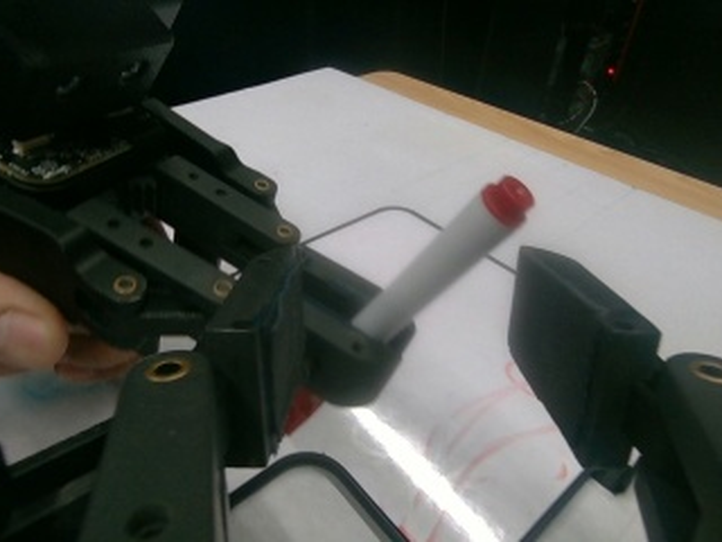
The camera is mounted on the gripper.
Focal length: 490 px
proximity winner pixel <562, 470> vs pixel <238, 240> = pixel <238, 240>
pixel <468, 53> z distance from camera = 151.7 centimetres
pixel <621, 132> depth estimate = 177.9 centimetres
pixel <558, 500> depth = 18.6 centimetres
